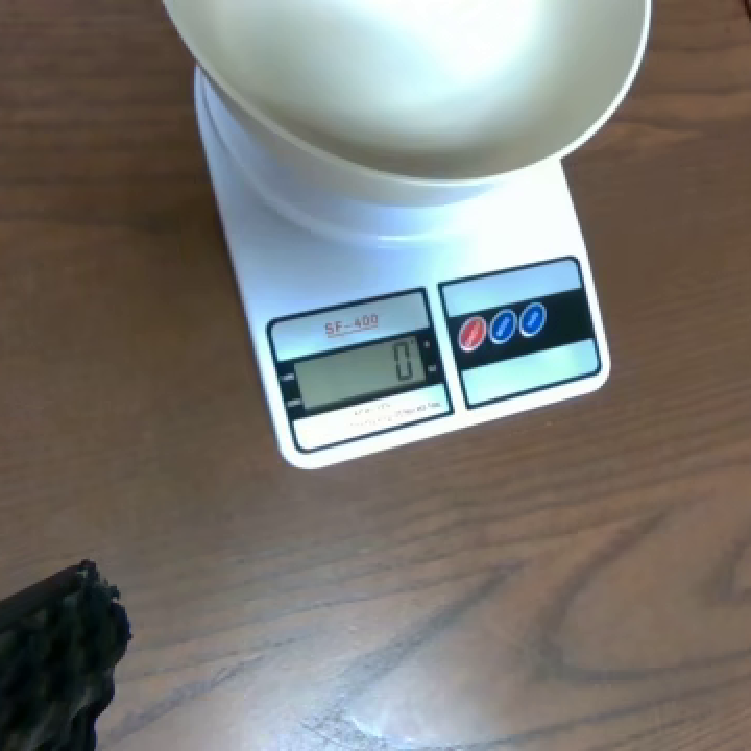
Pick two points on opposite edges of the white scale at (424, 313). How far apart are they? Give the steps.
Actual size ≈ 15.0 cm
Opposite edges: (237, 276), (569, 193)
Size in the image = √((569 − 237)² + (276 − 193)²) = 342 px
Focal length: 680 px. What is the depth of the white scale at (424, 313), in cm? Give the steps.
Distance from the camera = focal length × actual size ÷ size in the image = 680 × 15.0 ÷ 342 = 29.8 cm
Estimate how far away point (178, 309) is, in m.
0.281
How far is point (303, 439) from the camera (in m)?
0.271
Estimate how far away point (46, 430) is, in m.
0.262
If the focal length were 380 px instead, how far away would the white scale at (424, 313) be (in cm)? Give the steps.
Distance from the camera = focal length × actual size ÷ size in the image = 380 × 15.0 ÷ 342 = 16.7 cm
